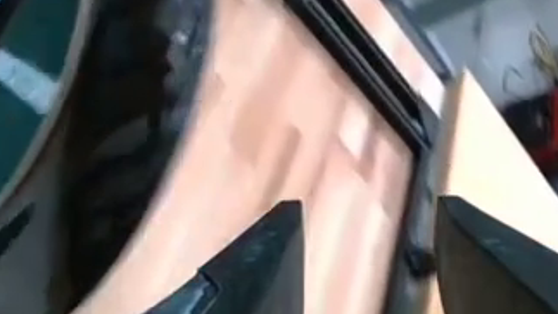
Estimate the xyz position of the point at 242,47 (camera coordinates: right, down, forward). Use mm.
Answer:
(-38, -118, 596)

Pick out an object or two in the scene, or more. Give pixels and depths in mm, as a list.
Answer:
- dark plate (71,119): 178 mm

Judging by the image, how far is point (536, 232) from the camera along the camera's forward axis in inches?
41.75

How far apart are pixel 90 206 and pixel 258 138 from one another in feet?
1.326

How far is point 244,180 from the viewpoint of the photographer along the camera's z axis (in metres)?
0.550

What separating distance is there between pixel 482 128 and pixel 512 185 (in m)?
0.129

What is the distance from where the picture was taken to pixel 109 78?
174 mm

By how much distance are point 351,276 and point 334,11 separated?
1.088 ft

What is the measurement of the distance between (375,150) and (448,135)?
0.832 ft

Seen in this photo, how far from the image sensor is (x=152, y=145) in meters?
0.166

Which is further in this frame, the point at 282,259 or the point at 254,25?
the point at 254,25

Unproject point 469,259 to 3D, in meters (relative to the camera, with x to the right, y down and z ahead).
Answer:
(0.029, 0.015, 0.083)

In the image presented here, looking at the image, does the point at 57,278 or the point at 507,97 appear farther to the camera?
the point at 507,97

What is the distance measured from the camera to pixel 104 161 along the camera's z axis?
173mm

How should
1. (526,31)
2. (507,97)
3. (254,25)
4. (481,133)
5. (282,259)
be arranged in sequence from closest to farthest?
(282,259), (254,25), (481,133), (507,97), (526,31)

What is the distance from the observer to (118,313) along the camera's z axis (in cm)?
42.6

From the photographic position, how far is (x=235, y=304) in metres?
0.066

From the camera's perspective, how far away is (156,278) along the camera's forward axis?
455 millimetres
